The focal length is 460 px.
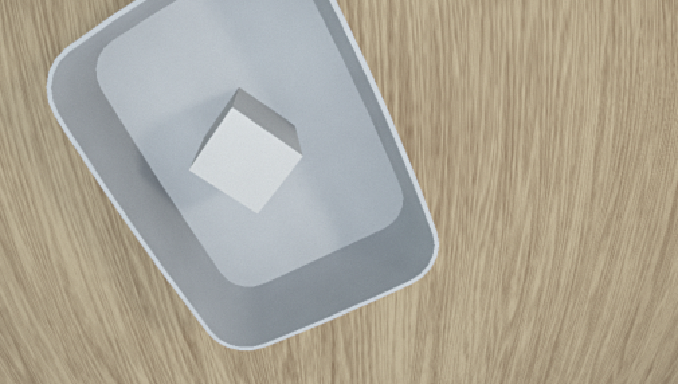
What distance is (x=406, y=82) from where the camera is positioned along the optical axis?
1.123 feet

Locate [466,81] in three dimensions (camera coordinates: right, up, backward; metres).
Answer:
(0.102, 0.087, -0.348)

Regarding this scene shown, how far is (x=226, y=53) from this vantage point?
0.311m

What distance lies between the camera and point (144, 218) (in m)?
0.285

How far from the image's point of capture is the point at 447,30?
1.086 ft

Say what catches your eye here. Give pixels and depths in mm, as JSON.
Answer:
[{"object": "bin", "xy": [176, 96], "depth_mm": 317}, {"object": "block", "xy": [247, 151], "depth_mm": 266}]

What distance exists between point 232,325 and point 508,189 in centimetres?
25.9

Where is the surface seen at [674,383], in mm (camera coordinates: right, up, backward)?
(574, -297, -584)

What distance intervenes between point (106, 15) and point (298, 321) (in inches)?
10.43

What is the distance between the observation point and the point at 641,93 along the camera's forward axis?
375mm

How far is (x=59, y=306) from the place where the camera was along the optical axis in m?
0.371

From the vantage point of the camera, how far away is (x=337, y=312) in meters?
0.314

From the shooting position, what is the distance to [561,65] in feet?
1.161
